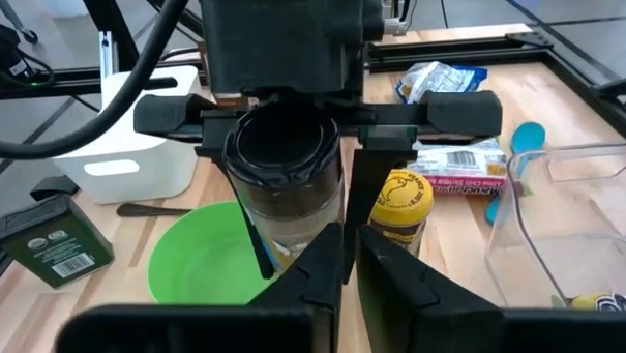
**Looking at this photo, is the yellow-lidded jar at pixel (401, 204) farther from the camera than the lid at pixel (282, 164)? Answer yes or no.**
Yes.

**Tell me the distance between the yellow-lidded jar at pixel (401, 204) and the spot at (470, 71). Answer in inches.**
14.4 in.

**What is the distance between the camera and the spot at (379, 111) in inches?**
6.8 in.

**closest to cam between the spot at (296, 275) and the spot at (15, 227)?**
The spot at (296, 275).

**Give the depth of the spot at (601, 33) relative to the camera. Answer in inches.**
107.1 in.

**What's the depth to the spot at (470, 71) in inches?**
19.8 in.

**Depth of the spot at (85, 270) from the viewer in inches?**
13.4 in.

